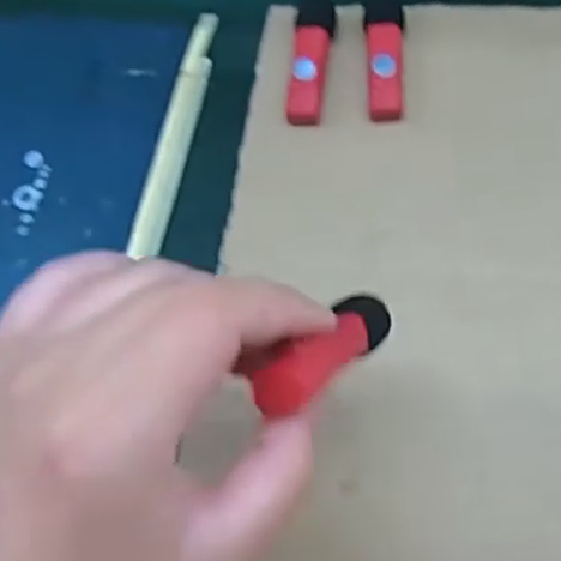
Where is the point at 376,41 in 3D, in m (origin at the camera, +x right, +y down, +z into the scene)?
(0.044, -0.109, 0.361)

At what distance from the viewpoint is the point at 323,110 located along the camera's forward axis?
0.36 m

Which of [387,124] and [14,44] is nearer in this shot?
[387,124]

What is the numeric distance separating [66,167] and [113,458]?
341 millimetres

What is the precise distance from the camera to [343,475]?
1.016ft

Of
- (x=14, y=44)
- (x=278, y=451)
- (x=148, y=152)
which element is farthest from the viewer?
(x=14, y=44)

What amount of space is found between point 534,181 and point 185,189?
0.21m

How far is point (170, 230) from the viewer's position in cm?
46.2

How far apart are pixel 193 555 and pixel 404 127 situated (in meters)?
0.22

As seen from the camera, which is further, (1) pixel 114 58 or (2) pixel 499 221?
(1) pixel 114 58

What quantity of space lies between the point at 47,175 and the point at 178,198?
8.3 centimetres

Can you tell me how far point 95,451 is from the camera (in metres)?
0.18

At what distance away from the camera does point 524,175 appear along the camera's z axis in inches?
13.14

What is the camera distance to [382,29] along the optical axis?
14.29 inches

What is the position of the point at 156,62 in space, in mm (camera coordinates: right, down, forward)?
(-77, -136, 511)

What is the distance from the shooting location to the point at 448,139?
0.35 metres

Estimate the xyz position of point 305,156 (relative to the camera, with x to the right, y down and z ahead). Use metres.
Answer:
(0.011, -0.056, 0.362)

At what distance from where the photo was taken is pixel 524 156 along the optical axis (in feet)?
1.10

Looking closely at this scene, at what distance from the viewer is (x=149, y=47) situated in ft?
1.70

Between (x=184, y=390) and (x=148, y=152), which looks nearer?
(x=184, y=390)

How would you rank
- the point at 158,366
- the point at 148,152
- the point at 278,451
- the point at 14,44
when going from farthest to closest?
the point at 14,44, the point at 148,152, the point at 278,451, the point at 158,366

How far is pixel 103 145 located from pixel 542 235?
0.906 ft

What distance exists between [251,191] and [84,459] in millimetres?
199
